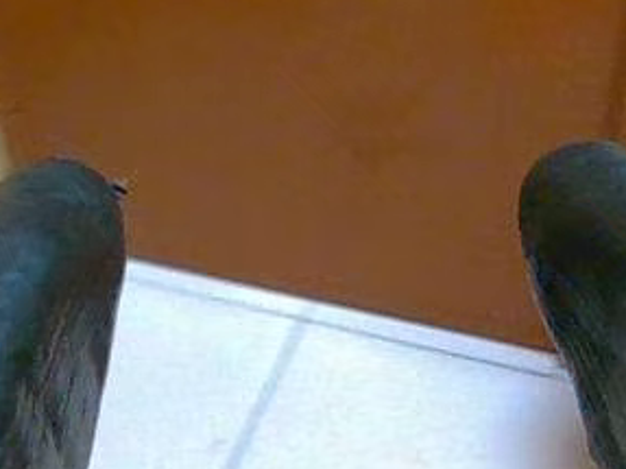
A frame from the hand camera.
<question>From where this photo was taken, how far away is the spot at pixel (561, 73)? (in cm) Answer in a sentence.</question>
<answer>The spot at pixel (561, 73) has a depth from the camera of 88.2cm.</answer>
<question>Distance of the spot at pixel (561, 105) from camera < 61cm? True or false?</question>
<answer>False</answer>
<question>From this vantage point, how far off is the spot at pixel (81, 284)? (in cm) Answer in a sentence.</question>
<answer>Relative to the camera, the spot at pixel (81, 284) sits at a depth of 7.7cm.</answer>
<question>Can you tell how much farther the camera is from the spot at pixel (330, 376) than from the spot at pixel (18, 179)? (in cm) Answer in a sentence.</question>
<answer>Subtracting the depth of the spot at pixel (18, 179) from that of the spot at pixel (330, 376) gives 101.1cm.</answer>
